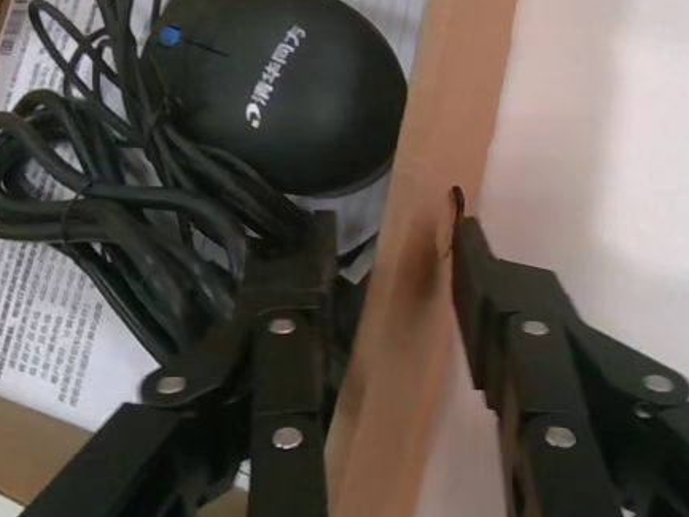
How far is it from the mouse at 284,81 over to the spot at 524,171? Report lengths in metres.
0.067
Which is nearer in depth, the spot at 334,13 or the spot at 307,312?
spot at 307,312
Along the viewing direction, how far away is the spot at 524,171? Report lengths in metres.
0.178
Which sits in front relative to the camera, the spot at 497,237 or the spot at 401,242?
spot at 401,242
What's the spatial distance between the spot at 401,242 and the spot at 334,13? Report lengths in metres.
0.078
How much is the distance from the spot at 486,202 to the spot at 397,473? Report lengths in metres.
0.072
